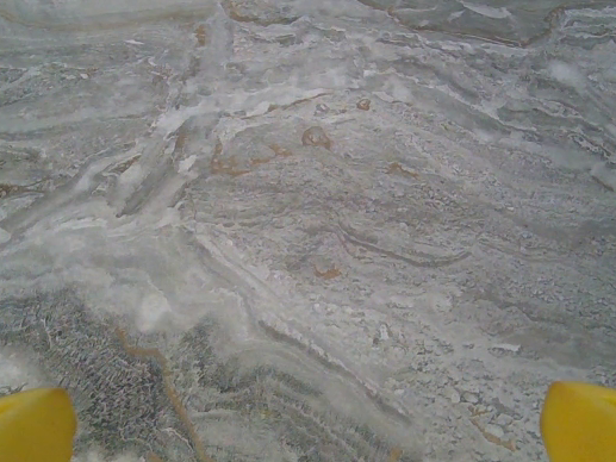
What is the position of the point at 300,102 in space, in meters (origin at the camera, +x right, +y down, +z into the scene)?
(-0.004, -0.065, 0.239)

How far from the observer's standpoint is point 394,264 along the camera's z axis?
0.180 m

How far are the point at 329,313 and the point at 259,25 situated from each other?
197mm

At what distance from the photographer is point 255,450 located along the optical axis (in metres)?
0.140

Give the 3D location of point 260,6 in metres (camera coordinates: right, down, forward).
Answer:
(-0.031, -0.143, 0.298)

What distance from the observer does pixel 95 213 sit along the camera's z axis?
0.197 metres

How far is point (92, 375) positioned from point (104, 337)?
0.046 ft

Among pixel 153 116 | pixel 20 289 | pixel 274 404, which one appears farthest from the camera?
pixel 153 116

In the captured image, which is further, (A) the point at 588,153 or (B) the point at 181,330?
(A) the point at 588,153

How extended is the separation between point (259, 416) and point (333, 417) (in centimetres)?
2.3

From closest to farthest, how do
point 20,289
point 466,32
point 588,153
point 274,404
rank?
point 274,404 → point 20,289 → point 588,153 → point 466,32

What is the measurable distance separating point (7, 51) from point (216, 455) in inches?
10.53

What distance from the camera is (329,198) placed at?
0.658 feet

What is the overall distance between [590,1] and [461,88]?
5.10 inches

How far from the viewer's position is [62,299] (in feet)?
0.565

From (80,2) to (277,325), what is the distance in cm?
27.2

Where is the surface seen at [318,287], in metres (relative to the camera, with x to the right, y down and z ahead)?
(0.004, 0.021, 0.174)

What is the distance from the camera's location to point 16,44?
0.278 m

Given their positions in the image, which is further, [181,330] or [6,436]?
[181,330]

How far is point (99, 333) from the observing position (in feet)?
0.537

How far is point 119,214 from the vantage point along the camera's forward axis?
19.7cm

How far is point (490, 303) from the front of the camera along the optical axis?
169 millimetres
